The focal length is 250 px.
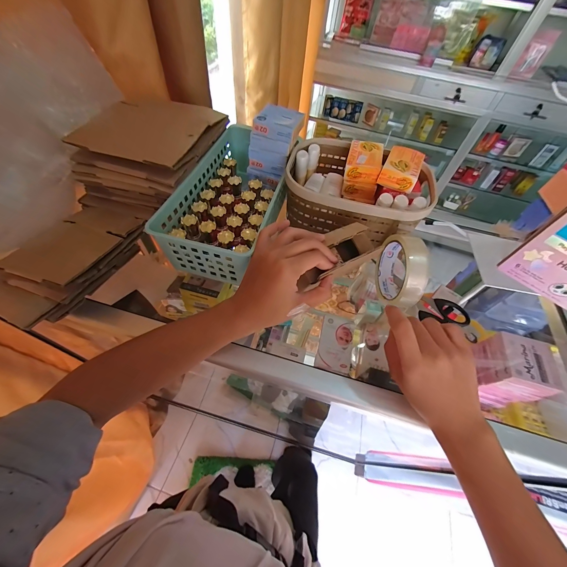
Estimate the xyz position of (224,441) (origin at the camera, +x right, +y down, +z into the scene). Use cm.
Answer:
(-27.2, 72.6, 113.4)

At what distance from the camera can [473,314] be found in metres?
0.60

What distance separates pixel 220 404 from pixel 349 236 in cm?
115.0

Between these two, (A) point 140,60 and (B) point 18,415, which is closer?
(B) point 18,415

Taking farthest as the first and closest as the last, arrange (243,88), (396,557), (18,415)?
(396,557) > (243,88) > (18,415)

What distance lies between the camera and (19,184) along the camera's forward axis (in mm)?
370

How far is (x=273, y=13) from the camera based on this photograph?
706mm

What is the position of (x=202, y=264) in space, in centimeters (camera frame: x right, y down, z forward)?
(-10.9, -2.5, 33.4)

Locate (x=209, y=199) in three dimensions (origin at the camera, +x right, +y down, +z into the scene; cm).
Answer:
(-11.2, -12.8, 37.5)

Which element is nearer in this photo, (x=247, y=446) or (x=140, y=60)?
(x=140, y=60)

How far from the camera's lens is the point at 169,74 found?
493 mm

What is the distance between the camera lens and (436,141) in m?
1.41

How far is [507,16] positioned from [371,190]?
65.31 inches

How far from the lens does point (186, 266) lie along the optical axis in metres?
0.34

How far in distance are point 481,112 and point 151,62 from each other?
150.4cm

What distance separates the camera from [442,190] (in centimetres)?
152.0

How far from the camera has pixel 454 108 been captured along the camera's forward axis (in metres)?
1.26

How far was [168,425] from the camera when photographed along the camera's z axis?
1.15m

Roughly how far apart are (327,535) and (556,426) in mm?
954

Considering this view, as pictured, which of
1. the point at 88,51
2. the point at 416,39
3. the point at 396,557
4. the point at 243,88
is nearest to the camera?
the point at 88,51

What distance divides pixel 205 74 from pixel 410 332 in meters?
0.66

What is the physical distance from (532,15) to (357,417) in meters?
1.91

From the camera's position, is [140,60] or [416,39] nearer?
[140,60]
